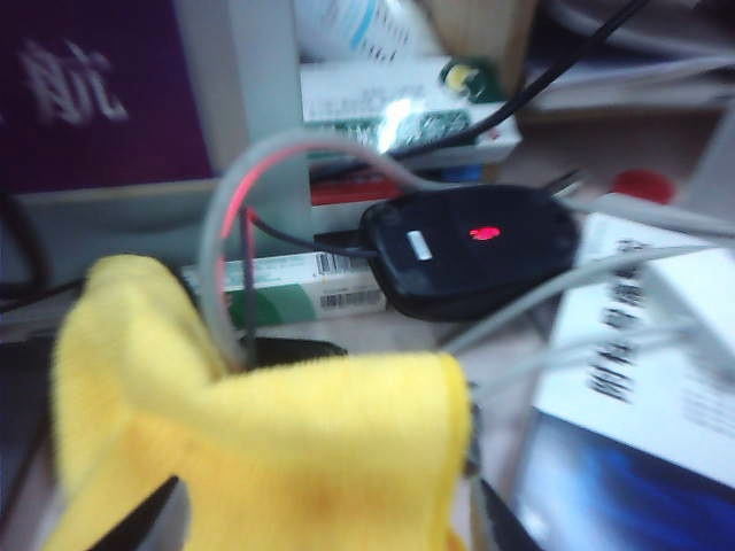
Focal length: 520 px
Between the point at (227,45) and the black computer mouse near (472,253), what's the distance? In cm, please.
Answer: approx. 12.3 centimetres
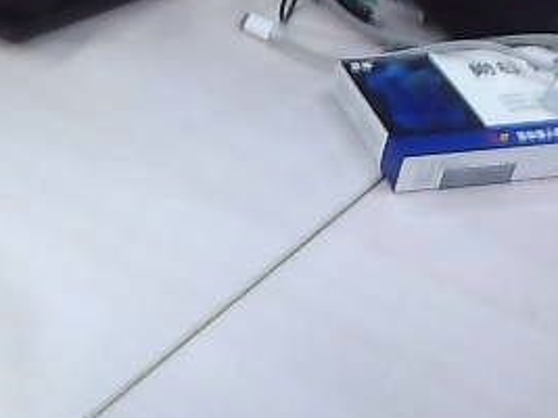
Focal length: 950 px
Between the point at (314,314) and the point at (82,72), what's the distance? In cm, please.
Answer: approx. 22.6 centimetres
